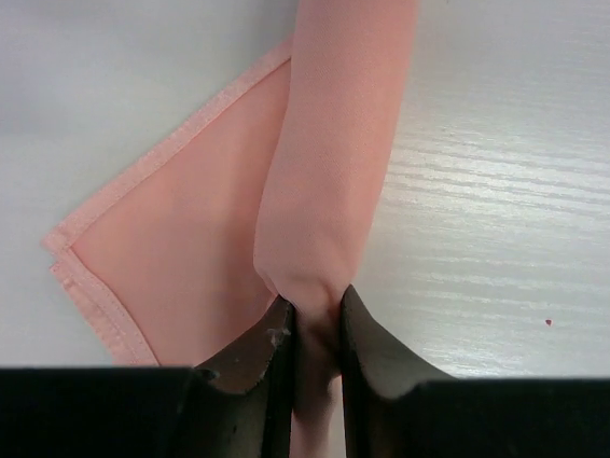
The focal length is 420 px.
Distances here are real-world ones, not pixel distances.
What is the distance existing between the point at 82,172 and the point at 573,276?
0.618 feet

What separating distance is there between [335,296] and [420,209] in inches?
1.85

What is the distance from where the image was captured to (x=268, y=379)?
7.4cm

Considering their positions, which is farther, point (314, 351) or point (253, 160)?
point (253, 160)

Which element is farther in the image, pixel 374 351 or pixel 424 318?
pixel 424 318

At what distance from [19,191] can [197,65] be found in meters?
0.09

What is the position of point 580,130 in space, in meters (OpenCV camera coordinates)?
(0.098, -0.035, 0.146)

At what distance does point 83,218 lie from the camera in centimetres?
16.8

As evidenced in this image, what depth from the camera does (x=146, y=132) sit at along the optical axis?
0.17 metres

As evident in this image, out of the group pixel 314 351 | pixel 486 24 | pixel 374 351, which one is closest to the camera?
pixel 374 351

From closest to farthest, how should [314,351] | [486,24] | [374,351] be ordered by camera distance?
1. [374,351]
2. [314,351]
3. [486,24]

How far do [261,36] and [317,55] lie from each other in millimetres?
35

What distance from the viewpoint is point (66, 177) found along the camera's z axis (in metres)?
0.17

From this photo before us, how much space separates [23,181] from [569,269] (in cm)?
21.1

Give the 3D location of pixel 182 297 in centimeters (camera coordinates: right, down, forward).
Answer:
(-4.7, 2.6, 16.3)

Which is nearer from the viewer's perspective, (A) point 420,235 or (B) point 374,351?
(B) point 374,351

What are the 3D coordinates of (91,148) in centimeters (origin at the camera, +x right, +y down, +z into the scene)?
(-8.3, -3.1, 16.8)

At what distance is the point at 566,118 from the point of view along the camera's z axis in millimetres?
147

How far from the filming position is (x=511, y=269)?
14.8 cm

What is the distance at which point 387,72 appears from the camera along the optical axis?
140 millimetres

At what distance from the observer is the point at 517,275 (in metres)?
0.15

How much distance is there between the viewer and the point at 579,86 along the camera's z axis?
0.15 metres

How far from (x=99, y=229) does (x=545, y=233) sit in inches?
6.59
